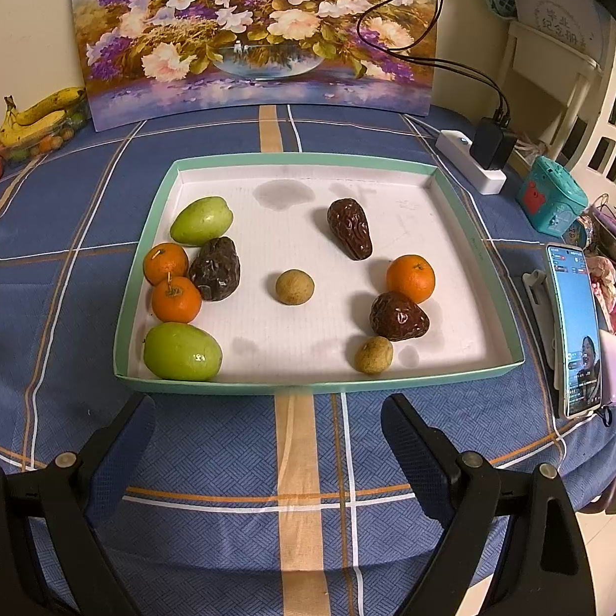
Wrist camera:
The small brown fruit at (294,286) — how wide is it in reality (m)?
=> Approx. 0.028 m.
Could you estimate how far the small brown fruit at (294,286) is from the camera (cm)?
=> Approx. 21.0 cm.
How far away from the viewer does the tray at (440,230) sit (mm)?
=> Approx. 262 mm.
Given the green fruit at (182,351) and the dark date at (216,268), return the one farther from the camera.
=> The dark date.
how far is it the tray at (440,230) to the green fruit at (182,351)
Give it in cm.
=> Approx. 26.3 cm.
